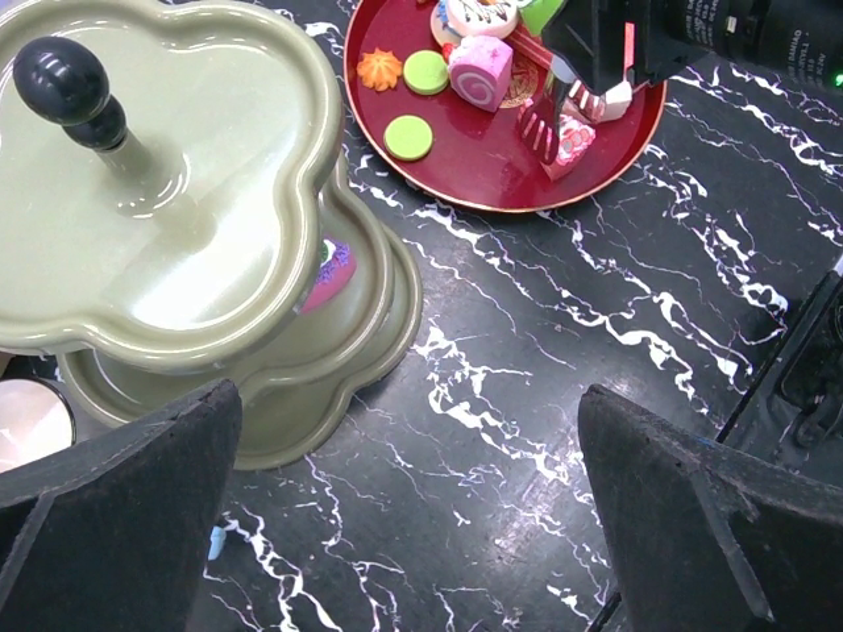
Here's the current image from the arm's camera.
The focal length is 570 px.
Input: Should an alarm that triggers when the black knob is left of the gripper in the camera view stay silent?
Output: No.
Input: Were the photo reflected across its vertical midline, where would the black knob end up, right or left?
Output: Right.
Input: If a sonar at the camera pinged, whose echo would come back last, the black knob or the pink cake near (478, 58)?
Output: The pink cake.
